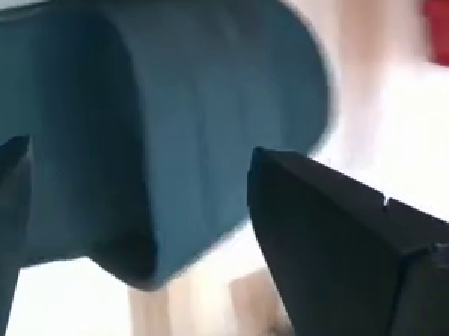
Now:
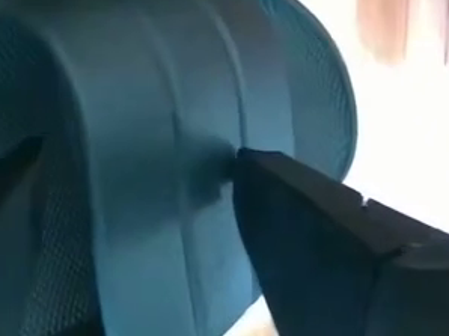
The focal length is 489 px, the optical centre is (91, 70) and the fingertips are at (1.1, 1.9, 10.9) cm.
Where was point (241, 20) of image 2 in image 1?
[242, 15]
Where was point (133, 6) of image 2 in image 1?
out of view
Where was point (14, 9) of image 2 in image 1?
[88, 3]
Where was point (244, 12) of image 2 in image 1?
[244, 9]
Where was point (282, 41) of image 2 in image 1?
[273, 32]
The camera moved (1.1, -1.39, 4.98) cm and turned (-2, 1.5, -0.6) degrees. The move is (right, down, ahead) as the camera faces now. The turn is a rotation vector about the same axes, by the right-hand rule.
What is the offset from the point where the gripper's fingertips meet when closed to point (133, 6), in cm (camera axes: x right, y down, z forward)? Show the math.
Match in image 1: out of view, so can't triangulate
Depth by eye ~ 10.4 cm
Right of the camera = (x - centre x) * depth / focal length = (133 - 91) * 10.4 / 489 = 0.9 cm
Down from the camera = (y - centre y) * depth / focal length = (6 - 70) * 10.4 / 489 = -1.4 cm
Offset = (right, down, depth) - fingertips = (0.9, -1.4, 10.4) - (1.1, 1.9, 10.9) = (-0.2, -3.3, -0.5) cm
Between the fingers? no
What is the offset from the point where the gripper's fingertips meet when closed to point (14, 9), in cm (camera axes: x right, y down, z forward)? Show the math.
Match in image 1: (88, 3)
Lens distortion: small
With the camera's turn undone = (88, 3) rotated by (2, -1.5, 0.6) degrees = (76, -15)
Parallax in x = 76 - 14 = 62 px
Pixels from centre = 76 - 91 = -15 px
Depth = (focal length * move right - pixels from centre * move ahead) / parallax = (489 * 1.1 - (-15) * 4.98) / 62 = (537.9 - (-74.7)) / 62 = 612.6 / 62 = 9.9 cm
Right of the camera = (x - centre x) * depth / focal length = (14 - 91) * 9.9 / 489 = -1.6 cm
Down from the camera = (y - centre y) * depth / focal length = (9 - 70) * 9.9 / 489 = -1.2 cm
Offset = (right, down, depth) - fingertips = (-1.6, -1.2, 9.9) - (1.1, 1.9, 10.9) = (-2.7, -3.1, -1.0) cm
Between the fingers? no
